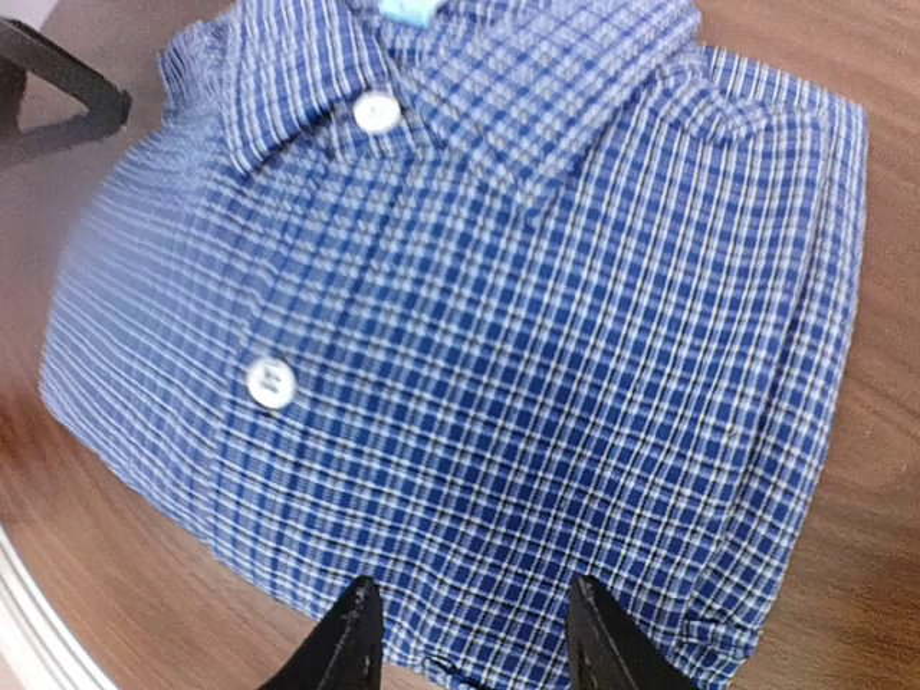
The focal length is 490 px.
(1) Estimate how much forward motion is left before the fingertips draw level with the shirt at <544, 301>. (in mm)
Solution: Looks like 48 mm.
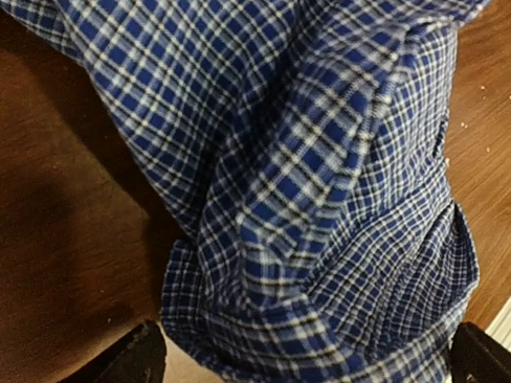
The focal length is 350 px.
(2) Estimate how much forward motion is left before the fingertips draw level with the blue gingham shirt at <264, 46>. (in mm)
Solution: Looks like 44 mm.
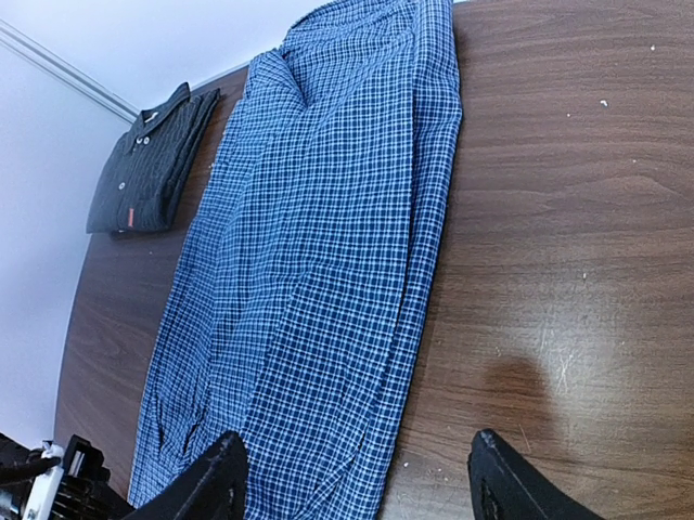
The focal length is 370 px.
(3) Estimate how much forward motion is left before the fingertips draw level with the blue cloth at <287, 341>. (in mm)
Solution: Looks like 143 mm.
